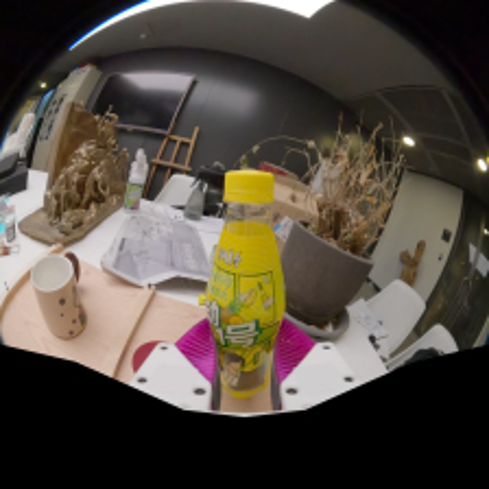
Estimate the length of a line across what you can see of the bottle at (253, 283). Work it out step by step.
Real size ≈ 4.5 cm
Edges: (208, 283), (282, 283)
Apparent size = 282 − 208 = 74 px
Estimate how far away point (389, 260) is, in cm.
293.0
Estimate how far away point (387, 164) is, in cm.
265.2
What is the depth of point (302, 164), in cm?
235.0
